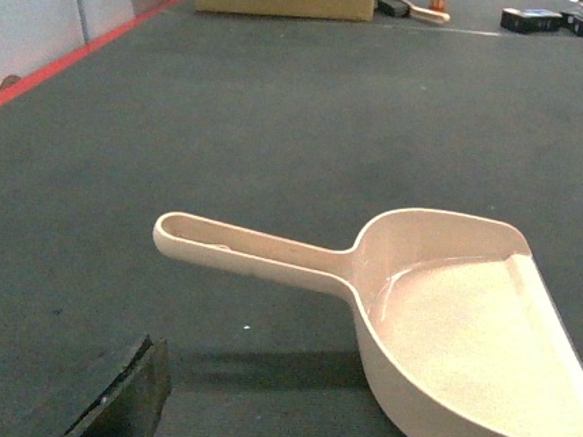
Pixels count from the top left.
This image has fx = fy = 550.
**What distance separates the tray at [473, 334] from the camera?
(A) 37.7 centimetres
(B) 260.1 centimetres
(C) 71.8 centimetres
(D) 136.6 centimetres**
A

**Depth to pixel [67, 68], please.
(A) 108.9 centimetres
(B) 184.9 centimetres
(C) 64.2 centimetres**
A

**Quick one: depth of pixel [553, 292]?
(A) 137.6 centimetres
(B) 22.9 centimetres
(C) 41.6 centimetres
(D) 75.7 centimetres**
C

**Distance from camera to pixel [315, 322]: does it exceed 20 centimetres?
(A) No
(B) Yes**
B

